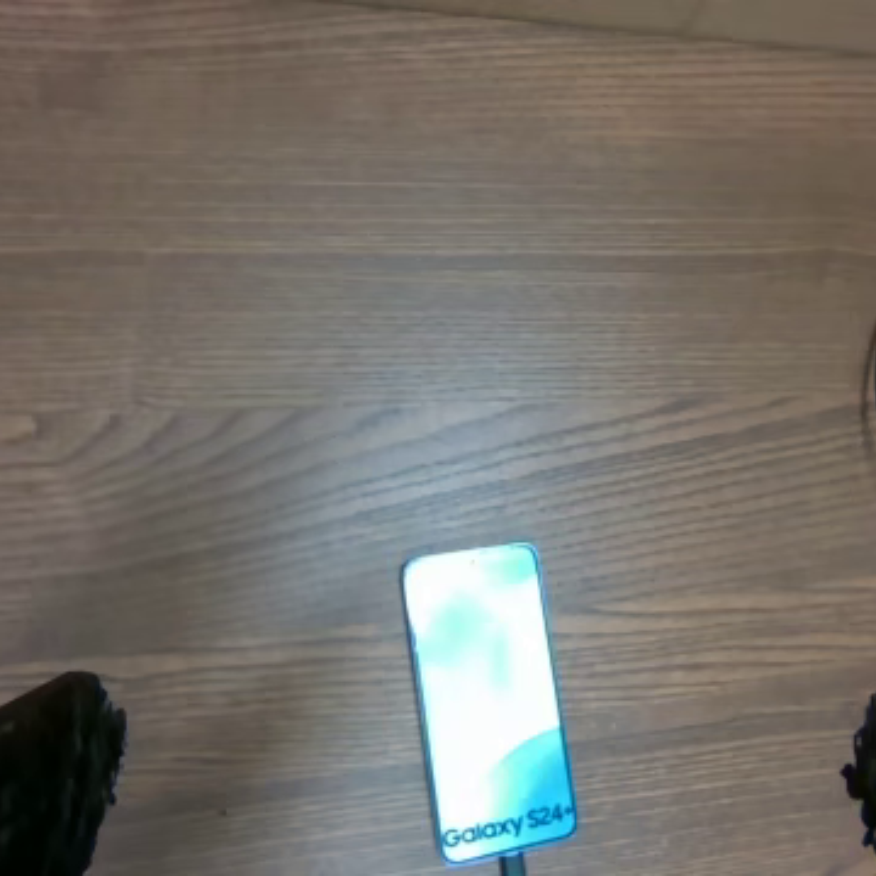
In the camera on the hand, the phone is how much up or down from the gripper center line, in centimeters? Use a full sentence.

Relative to where the jaws point in the wrist view, the phone is 25.8 cm down.

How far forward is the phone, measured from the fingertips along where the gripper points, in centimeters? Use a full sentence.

Counting only the direction the gripper points, the phone is ahead of the jaw tips by 22.9 cm.

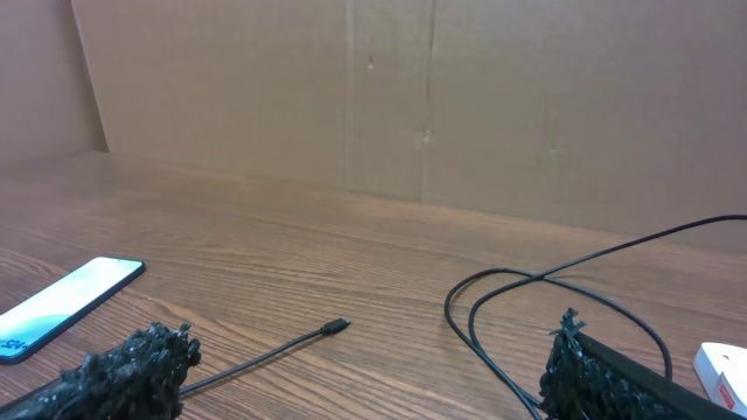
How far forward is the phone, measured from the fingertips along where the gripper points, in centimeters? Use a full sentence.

Counting only the direction the gripper points, the phone is ahead of the jaw tips by 23.3 cm.

